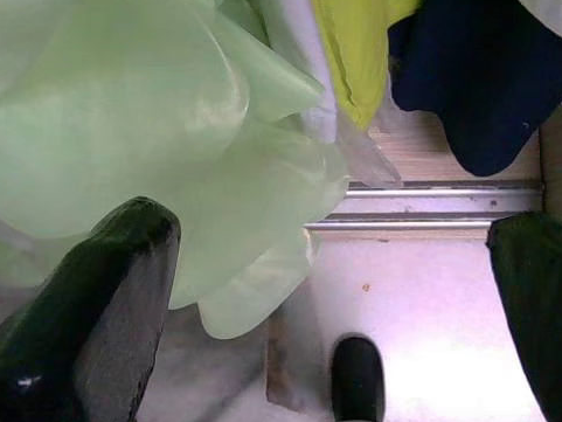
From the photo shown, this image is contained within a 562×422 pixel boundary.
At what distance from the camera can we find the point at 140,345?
0.082m

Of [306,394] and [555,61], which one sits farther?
[306,394]

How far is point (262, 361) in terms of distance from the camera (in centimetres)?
64.8

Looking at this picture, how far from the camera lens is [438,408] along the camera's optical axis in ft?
2.045

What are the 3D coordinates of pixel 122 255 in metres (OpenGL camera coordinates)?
(-0.024, -0.007, -0.073)

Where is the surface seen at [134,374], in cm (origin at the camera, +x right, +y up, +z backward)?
(-2.4, -2.7, -8.0)

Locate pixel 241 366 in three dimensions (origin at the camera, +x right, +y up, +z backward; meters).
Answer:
(-0.053, -0.211, -0.646)

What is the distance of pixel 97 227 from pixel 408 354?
2.018 feet

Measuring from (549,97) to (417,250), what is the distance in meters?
0.365

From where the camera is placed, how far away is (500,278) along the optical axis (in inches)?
3.90

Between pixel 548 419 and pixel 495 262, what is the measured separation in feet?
0.107

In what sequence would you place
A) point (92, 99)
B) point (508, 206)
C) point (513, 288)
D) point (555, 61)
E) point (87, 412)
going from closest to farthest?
point (87, 412) < point (513, 288) < point (92, 99) < point (555, 61) < point (508, 206)

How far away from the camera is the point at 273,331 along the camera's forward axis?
66.1 centimetres

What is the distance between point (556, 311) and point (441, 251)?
58.6 cm

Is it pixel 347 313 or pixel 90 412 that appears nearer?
pixel 90 412

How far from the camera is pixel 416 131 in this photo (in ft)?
1.854

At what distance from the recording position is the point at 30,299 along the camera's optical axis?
0.066 meters

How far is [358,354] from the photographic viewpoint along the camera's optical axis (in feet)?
2.073

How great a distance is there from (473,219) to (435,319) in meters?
0.157

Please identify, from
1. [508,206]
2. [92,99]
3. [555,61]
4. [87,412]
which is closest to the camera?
[87,412]

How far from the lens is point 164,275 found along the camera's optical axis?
93 mm

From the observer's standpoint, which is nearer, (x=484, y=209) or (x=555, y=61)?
(x=555, y=61)

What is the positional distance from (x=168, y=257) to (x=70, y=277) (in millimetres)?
30
